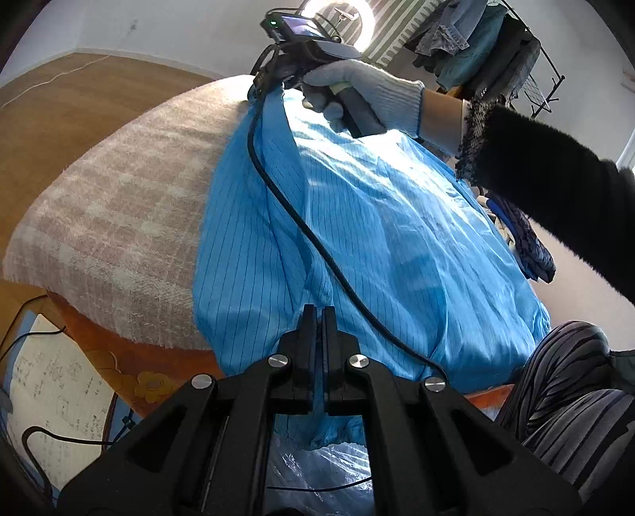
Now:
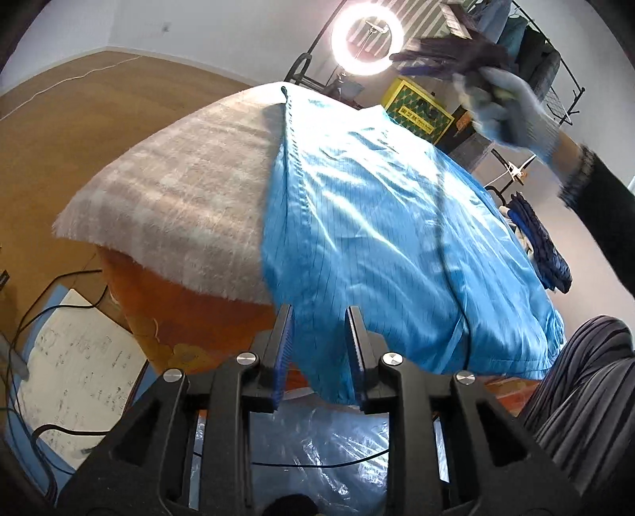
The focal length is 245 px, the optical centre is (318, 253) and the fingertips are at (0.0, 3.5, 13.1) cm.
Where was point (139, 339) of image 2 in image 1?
[100, 372]
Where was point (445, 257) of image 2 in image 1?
[422, 270]
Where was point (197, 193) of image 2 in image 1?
[123, 222]
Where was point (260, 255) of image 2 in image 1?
[191, 299]
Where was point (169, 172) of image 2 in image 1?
[98, 196]
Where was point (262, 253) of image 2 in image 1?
[193, 297]
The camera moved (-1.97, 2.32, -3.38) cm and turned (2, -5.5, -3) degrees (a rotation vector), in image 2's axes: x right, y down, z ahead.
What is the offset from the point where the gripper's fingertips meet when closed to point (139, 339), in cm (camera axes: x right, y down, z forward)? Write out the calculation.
In image 1: (100, 372)
Lens distortion: too large to triangulate
Depth by eye ≈ 20.3 cm
Right of the camera ≈ -19.7 cm
Down from the camera ≈ 9.5 cm
From the fingertips = (right, down, depth) - fingertips = (-19.7, 9.5, 20.3) - (0.0, 3.5, 13.1) = (-19.7, 6.0, 7.2) cm
Is that point where the fingertips would close? no
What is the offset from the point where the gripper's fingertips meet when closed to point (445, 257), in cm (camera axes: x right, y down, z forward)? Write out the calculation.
In image 1: (422, 270)
Lens distortion: noticeable, but triangulation still works here
With the camera's turn undone = (422, 270) rotated by (-2, 5.5, 3) degrees = (450, 286)
Shift in y = 286 - 257 = 29 px
Pixels from centre = 286 - 253 = 33 px
Depth = (focal length × move down - pixels from centre × move ahead) / shift = (245 × 2.32 - 33 × (-3.38)) / 29 = (568.4 - (-111.54)) / 29 = 679.94 / 29 = 23.4 cm
Right of the camera ≈ 13.4 cm
Down from the camera ≈ 0.5 cm
From the fingertips = (right, down, depth) - fingertips = (13.4, 0.5, 23.4) - (0.0, 3.5, 13.1) = (13.4, -3.0, 10.3) cm
Is that point where the fingertips would close? no
